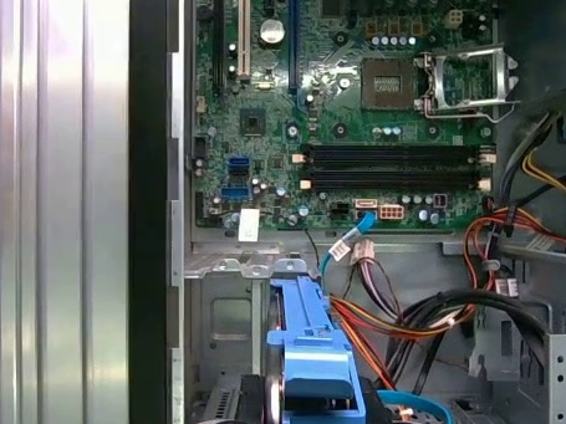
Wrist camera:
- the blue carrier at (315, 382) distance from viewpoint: 11.9 centimetres
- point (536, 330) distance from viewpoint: 30.6 centimetres
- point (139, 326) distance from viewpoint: 24.6 centimetres
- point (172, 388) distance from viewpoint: 25.3 centimetres
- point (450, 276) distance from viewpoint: 41.3 centimetres
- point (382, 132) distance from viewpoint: 40.0 centimetres
